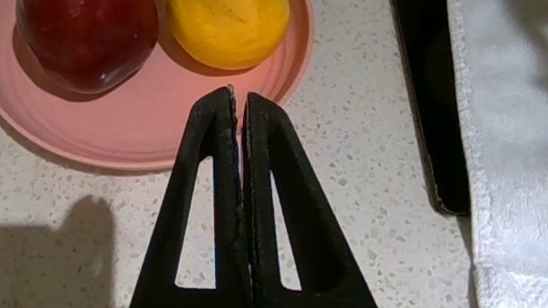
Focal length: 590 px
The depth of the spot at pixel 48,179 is 30 cm.
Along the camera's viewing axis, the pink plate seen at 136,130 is 32 cm out.
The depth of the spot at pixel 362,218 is 31 cm.
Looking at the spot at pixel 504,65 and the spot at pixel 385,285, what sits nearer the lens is the spot at pixel 385,285.
